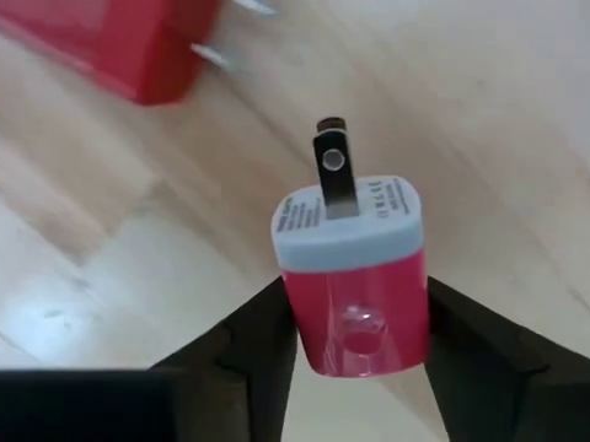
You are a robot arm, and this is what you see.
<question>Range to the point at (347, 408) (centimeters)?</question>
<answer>about 13.7cm</answer>
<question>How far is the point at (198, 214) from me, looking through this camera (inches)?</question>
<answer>about 4.7in</answer>
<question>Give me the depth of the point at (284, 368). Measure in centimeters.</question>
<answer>about 8.5cm</answer>
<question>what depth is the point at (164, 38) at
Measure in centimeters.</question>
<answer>about 8.2cm</answer>
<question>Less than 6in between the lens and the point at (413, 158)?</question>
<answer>yes</answer>
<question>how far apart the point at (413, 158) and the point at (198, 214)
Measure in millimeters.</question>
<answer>about 64mm</answer>
